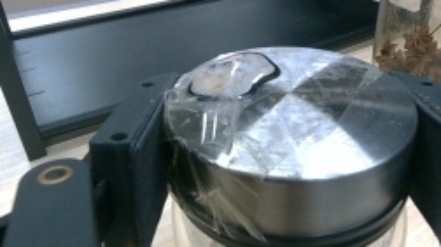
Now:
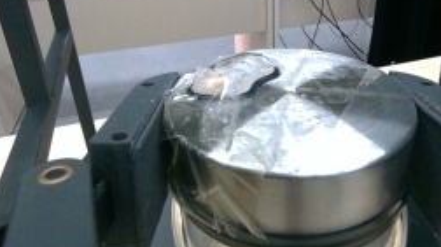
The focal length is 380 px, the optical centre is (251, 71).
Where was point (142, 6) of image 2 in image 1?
out of view
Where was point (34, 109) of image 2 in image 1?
out of view
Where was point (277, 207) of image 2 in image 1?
moved
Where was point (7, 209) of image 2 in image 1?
out of view
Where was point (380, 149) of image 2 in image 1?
on the gripper
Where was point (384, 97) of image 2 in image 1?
on the gripper
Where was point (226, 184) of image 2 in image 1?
on the gripper
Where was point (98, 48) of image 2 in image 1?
out of view
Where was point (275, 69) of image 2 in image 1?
on the gripper
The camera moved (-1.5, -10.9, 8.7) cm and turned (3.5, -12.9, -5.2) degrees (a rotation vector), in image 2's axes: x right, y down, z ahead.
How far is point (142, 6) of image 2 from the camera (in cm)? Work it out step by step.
Same point in image 1: out of view, so can't triangulate
Estimated depth ≈ 150.0 cm
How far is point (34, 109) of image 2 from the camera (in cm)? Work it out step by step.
Same point in image 1: out of view, so can't triangulate
Estimated depth ≈ 16.6 cm
